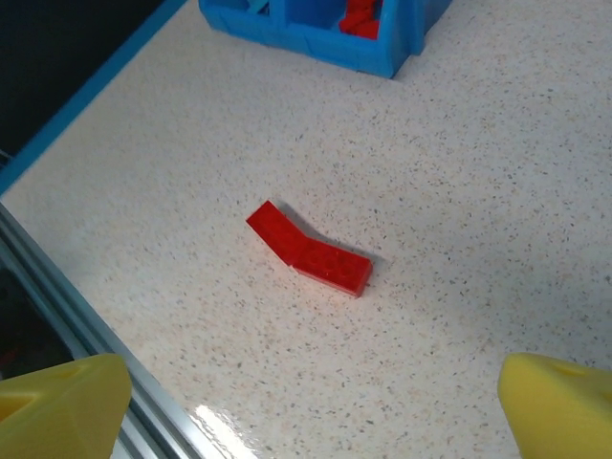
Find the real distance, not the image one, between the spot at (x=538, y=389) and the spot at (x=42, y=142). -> It's about 75.2 cm.
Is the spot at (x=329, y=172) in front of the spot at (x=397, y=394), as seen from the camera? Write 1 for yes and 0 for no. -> 0
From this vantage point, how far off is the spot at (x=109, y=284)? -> It's about 42.8 cm away.
